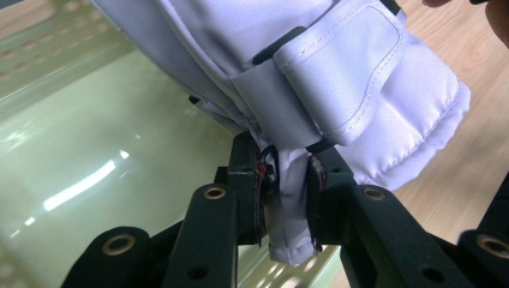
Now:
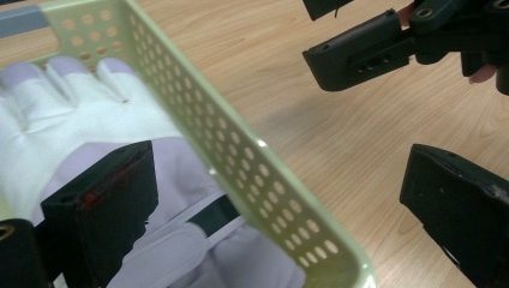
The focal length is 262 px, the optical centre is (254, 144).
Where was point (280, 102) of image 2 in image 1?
hidden
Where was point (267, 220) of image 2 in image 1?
hidden
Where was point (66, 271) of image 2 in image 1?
on the gripper
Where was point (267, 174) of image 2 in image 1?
hidden
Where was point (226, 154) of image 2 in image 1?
hidden
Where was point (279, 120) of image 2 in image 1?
hidden
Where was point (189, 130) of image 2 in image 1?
hidden
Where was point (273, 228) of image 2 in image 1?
hidden
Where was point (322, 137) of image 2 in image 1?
hidden
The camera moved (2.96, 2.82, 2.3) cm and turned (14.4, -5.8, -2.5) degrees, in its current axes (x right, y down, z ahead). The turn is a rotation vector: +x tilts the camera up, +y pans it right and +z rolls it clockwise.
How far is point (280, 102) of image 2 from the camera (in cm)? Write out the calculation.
Same point in image 1: hidden, so can't triangulate
Depth by eye ≈ 29.5 cm
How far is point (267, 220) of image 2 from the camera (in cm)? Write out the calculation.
Same point in image 1: hidden, so can't triangulate
Depth by eye ≈ 20.1 cm
